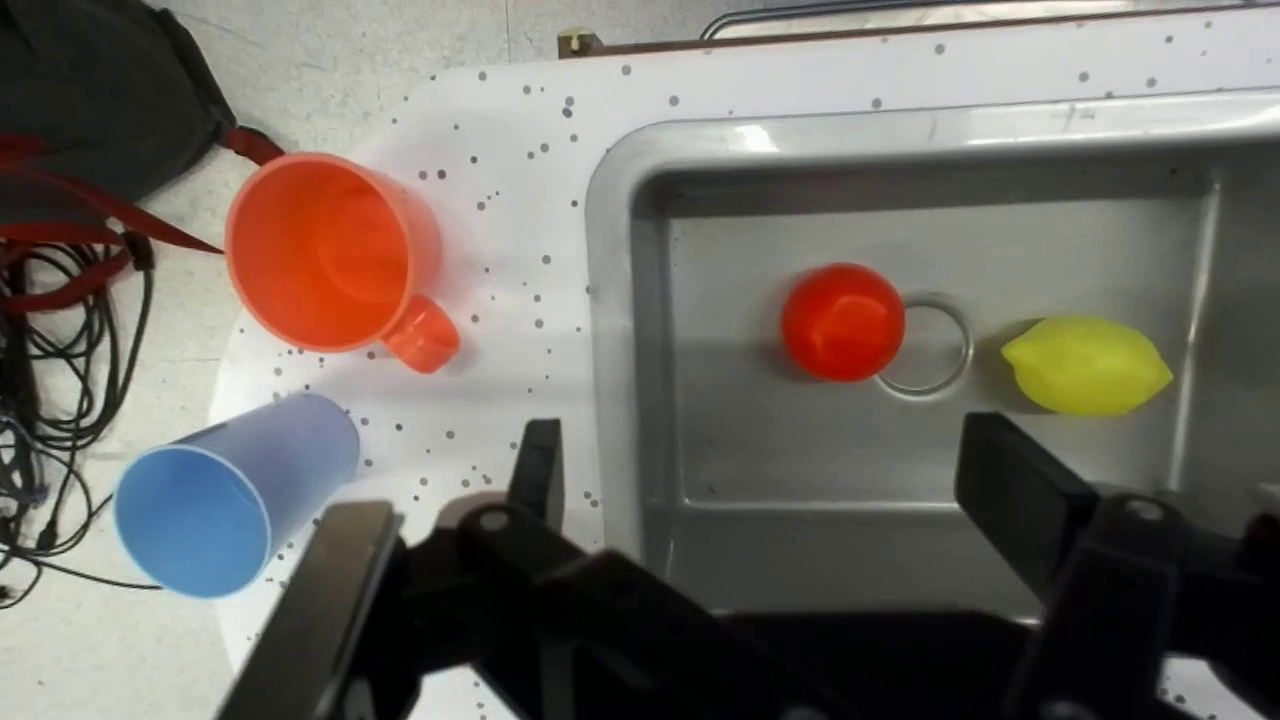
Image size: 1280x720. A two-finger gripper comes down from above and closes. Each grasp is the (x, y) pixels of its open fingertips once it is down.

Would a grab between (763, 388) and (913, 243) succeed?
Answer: Yes

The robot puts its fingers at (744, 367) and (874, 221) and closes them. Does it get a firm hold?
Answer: No

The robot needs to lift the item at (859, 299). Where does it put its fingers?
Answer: [[773, 375], [899, 255]]

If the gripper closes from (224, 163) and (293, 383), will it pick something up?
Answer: No

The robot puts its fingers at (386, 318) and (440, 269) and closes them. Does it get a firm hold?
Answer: No

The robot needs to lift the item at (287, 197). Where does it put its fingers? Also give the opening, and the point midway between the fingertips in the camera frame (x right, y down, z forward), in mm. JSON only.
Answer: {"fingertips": [[337, 124], [398, 370]], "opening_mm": 82, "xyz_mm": [-90, -36, 244]}

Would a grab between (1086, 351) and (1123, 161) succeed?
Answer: No

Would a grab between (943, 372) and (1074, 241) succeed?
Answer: No

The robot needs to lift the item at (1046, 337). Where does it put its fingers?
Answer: [[1029, 427], [1106, 288]]

